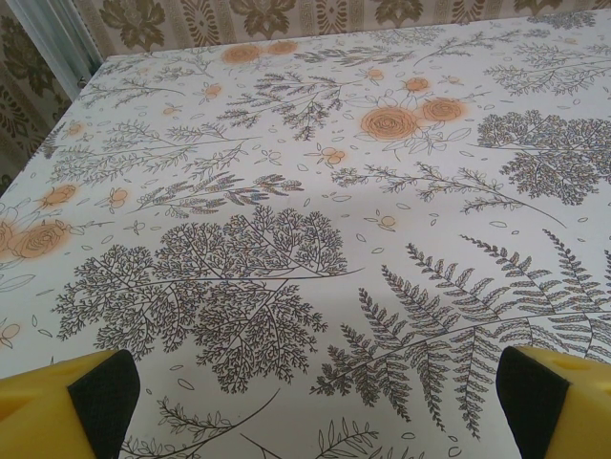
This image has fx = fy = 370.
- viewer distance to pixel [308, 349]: 17 centimetres
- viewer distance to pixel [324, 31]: 40 centimetres
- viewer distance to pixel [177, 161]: 27 centimetres
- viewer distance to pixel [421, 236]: 20 centimetres
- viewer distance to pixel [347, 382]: 16 centimetres
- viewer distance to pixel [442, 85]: 29 centimetres
